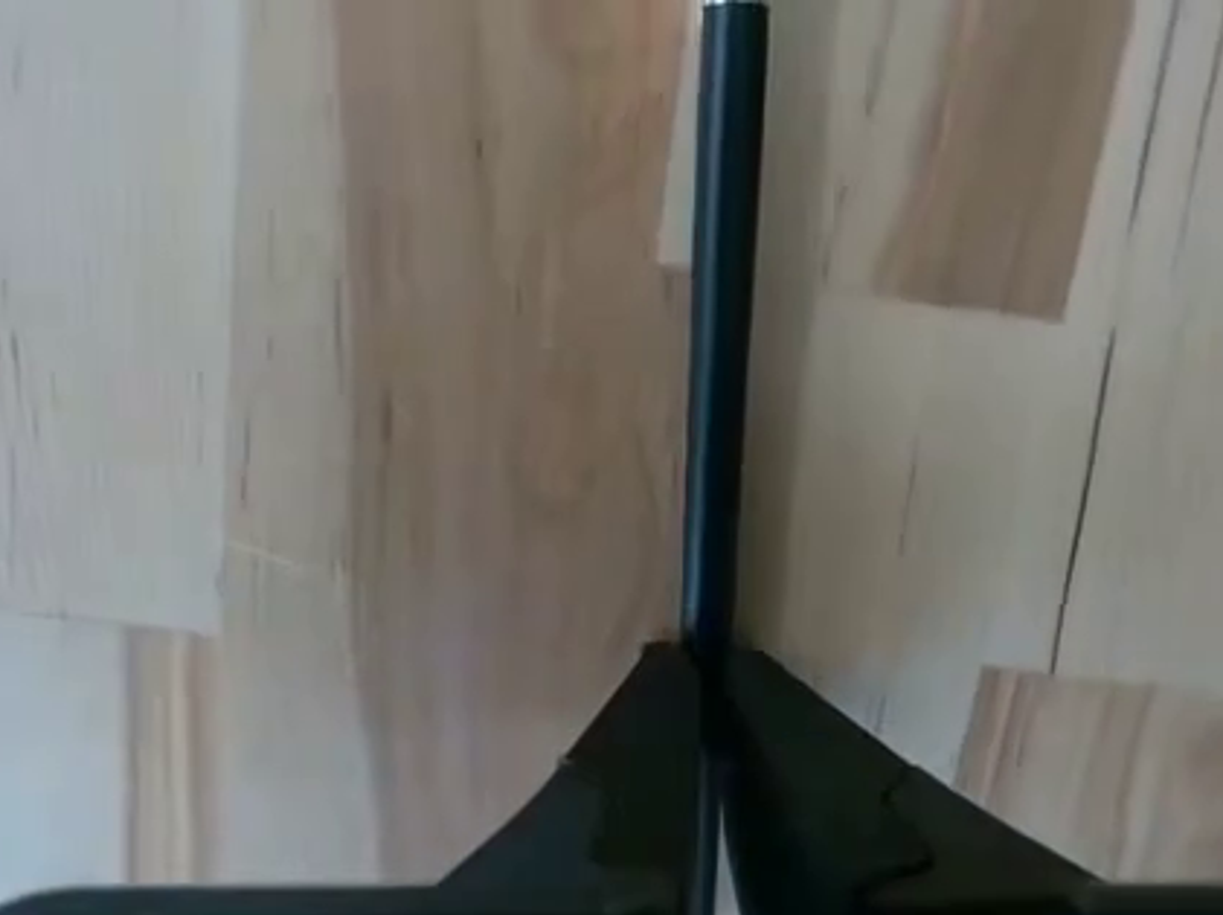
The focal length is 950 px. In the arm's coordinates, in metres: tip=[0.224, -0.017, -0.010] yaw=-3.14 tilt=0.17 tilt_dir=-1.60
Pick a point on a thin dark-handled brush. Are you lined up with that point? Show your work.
Thin dark-handled brush: at (713, 350)
Going straight down, the gripper lands at: (718, 696)
Offset right in the image ≈ -0.002 m
Offset up in the image ≈ 0.039 m
Image right, in the arm's axes = (cos(yaw), sin(yaw)) = (cos(-3.14), sin(-3.14)) = (-1.000, -0.002)
Image up, in the arm's axes = (-sin(yaw), cos(yaw)) = (0.002, -1.000)
Move = offset right × image right + offset up × image up = -0.002 × (-1.000, -0.002) + 0.039 × (0.002, -1.000) = (0.002, -0.039) m
Target = tip + move = (0.224, -0.017) + (0.002, -0.039) = (0.226, -0.056) m
Distance to move = √(0.002² + (-0.039)²) = 0.039 m
Lined up (within 0.02 m)? 0.039 ≥ 0.02, so no
